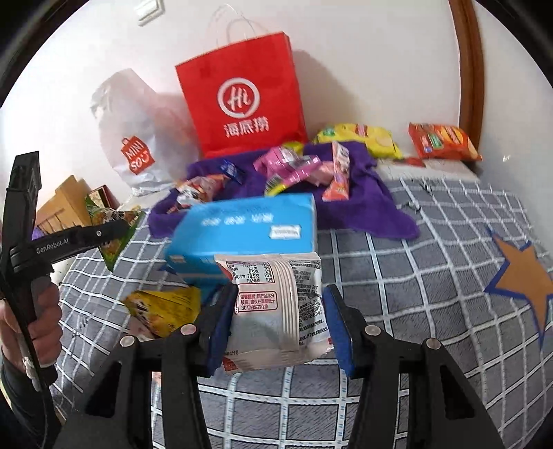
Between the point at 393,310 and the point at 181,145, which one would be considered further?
the point at 181,145

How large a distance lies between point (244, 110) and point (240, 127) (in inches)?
1.61

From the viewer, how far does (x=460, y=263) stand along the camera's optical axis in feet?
0.615

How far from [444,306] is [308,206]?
18.2 cm

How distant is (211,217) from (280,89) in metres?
0.282

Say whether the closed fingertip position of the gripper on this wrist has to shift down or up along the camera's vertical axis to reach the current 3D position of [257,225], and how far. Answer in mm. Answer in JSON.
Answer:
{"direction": "up", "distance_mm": 46}

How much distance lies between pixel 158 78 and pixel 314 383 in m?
0.666

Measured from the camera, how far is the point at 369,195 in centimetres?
25.3

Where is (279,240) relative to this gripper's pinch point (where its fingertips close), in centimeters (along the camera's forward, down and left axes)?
(6.4, -3.1, 0.2)

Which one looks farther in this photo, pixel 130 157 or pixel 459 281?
pixel 130 157

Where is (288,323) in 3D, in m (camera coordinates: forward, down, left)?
(0.101, 0.045, -0.004)

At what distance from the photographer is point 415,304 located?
179 mm

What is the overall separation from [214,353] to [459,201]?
1.284 feet

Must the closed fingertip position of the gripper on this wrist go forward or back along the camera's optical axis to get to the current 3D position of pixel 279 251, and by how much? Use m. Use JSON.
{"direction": "forward", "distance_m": 0.057}

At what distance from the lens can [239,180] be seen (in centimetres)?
39.1

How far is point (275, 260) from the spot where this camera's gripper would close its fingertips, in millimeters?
27

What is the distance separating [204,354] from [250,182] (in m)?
0.359

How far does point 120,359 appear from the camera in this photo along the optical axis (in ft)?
0.161

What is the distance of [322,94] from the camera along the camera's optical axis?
16.77 inches

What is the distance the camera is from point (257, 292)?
10.3 cm

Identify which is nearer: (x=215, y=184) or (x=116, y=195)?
(x=215, y=184)

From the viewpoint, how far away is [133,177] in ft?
1.470

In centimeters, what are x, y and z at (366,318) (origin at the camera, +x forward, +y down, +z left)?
(18.4, 8.1, -8.3)

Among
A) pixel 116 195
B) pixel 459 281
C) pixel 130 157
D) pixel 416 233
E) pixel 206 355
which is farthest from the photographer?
pixel 116 195

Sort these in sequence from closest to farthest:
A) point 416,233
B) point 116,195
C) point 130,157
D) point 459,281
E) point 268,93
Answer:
point 459,281 → point 416,233 → point 268,93 → point 130,157 → point 116,195

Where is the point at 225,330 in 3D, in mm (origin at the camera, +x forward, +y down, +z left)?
(86, 42, 24)

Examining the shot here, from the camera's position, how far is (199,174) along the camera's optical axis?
0.433m
